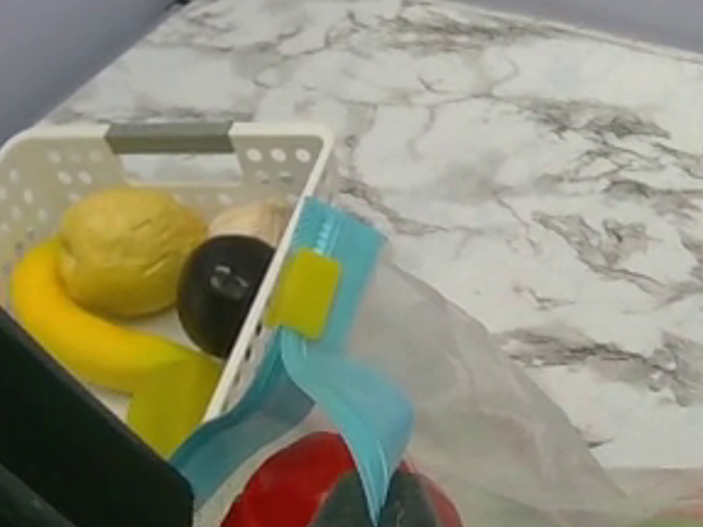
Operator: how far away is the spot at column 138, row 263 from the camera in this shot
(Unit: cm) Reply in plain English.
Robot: That's 53.4 cm.
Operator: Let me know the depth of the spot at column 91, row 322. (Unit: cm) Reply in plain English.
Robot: The depth is 53.4 cm.
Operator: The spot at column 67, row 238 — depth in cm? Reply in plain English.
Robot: It's roughly 54.4 cm from the lens.
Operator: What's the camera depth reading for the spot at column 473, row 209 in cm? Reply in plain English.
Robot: Approximately 57.6 cm.
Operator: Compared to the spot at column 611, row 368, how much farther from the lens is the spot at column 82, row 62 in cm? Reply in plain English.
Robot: Close to 37.6 cm.
